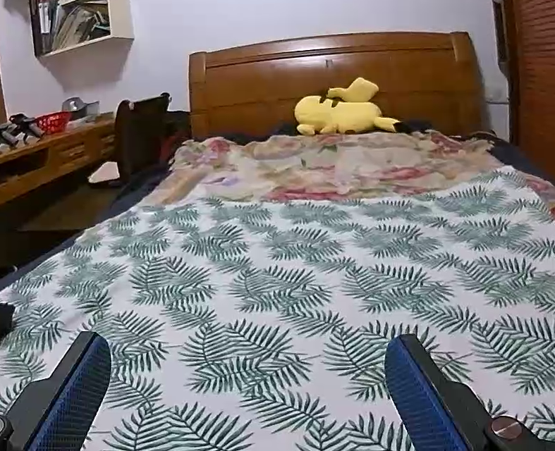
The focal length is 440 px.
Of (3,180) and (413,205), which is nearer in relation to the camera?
(413,205)

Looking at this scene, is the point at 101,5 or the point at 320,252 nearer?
the point at 320,252

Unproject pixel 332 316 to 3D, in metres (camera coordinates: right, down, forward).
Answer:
(0.084, 0.136, 0.647)

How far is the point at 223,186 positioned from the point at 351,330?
929 mm

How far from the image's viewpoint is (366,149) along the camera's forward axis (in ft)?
5.449

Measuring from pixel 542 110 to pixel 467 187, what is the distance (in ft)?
1.999

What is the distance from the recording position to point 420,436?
0.310 ft

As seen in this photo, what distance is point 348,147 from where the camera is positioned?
5.546 ft

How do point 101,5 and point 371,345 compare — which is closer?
point 371,345

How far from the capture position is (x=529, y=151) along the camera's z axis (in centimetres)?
148.0

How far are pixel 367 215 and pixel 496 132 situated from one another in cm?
130.5

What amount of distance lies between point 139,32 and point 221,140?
838mm

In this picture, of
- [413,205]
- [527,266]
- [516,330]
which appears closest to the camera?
[516,330]

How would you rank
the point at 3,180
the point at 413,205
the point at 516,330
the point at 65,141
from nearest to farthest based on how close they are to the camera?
the point at 516,330 → the point at 413,205 → the point at 3,180 → the point at 65,141

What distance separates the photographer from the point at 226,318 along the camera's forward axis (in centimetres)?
66.8

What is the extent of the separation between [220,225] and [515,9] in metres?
1.424

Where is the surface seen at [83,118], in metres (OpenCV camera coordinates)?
(-1.071, -0.598, 2.206)

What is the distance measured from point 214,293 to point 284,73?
4.901 ft

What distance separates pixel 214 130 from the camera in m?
2.077

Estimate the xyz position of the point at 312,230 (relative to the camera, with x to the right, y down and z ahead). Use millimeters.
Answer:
(78, 10, 985)

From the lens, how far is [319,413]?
447 mm

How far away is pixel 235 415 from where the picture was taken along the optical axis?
454 mm

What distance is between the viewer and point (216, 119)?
2074 millimetres
